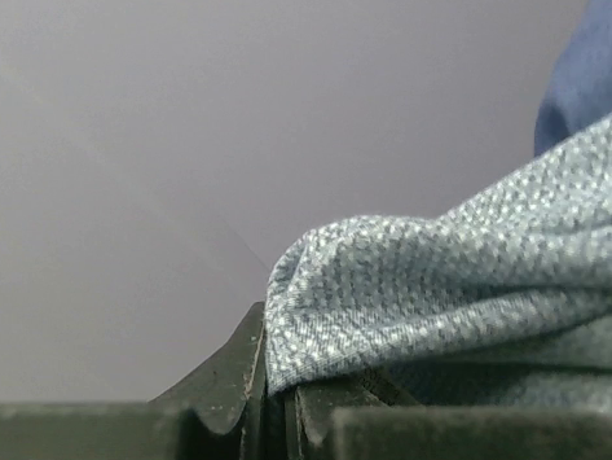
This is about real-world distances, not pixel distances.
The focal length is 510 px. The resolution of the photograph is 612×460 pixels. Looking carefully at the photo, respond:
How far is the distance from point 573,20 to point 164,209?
1.555ft

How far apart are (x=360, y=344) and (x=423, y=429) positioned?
0.063m

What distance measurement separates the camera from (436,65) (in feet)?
1.764

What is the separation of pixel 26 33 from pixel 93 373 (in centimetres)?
34.6

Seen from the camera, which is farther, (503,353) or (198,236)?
(198,236)

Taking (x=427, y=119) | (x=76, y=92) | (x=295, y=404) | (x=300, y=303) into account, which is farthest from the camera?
(x=427, y=119)

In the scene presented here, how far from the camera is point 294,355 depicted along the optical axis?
0.308 feet

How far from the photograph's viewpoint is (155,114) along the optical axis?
1.587 ft

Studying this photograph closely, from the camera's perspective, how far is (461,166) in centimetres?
57.7

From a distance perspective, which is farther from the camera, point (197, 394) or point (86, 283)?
point (86, 283)

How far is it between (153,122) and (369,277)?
1.400 ft

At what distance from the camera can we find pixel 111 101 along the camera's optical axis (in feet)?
1.541

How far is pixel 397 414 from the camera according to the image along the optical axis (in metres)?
0.034

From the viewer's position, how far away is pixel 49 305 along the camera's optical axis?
19.90 inches

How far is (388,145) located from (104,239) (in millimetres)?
311

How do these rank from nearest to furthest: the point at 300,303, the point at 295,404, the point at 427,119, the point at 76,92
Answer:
the point at 295,404
the point at 300,303
the point at 76,92
the point at 427,119

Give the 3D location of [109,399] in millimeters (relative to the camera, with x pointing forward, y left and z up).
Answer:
(554, 222, -192)

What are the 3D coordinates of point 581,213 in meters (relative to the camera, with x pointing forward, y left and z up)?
(0.112, -0.060, 0.004)

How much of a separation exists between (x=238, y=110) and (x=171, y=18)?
0.333ft

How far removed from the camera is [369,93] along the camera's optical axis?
53.0cm

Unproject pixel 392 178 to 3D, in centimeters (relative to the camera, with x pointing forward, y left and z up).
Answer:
(56.2, -9.4, 5.6)

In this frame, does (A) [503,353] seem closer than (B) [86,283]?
Yes

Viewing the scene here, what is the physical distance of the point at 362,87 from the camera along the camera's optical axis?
0.527 metres
